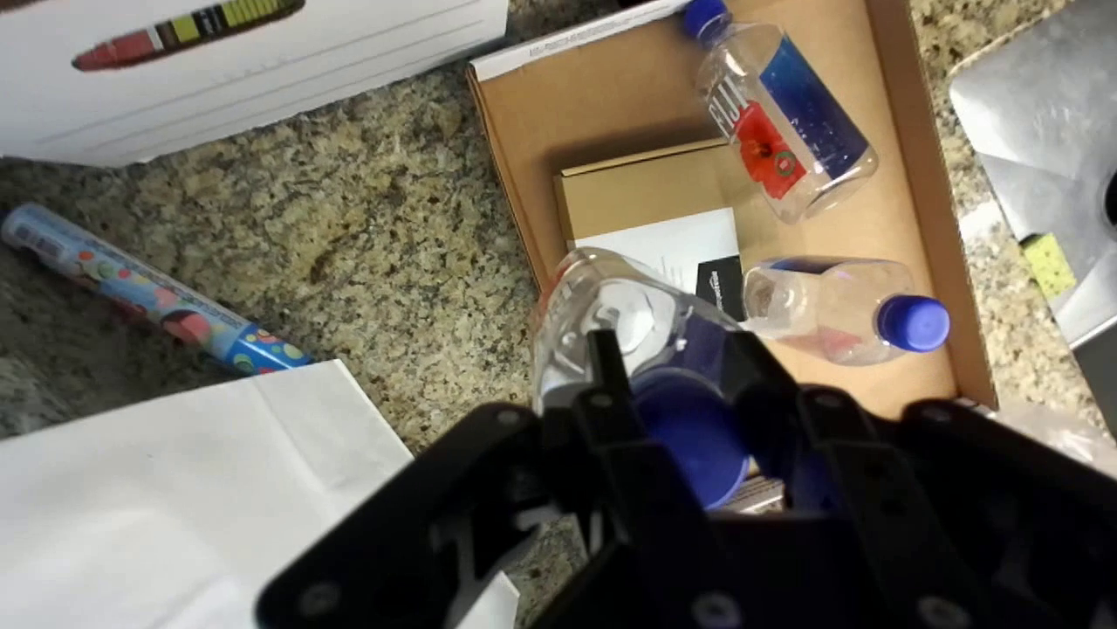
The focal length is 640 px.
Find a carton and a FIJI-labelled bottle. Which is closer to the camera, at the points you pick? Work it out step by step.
Carton: at (583, 103), depth: about 49.6 cm
FIJI-labelled bottle: at (835, 307), depth: about 38.2 cm
Compare the depths: 38.2 < 49.6
Answer: FIJI-labelled bottle
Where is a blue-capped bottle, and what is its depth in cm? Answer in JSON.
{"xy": [808, 155], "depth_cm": 41.1}
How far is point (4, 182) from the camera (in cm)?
46.7
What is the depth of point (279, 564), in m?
0.27
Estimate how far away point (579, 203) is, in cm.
48.2
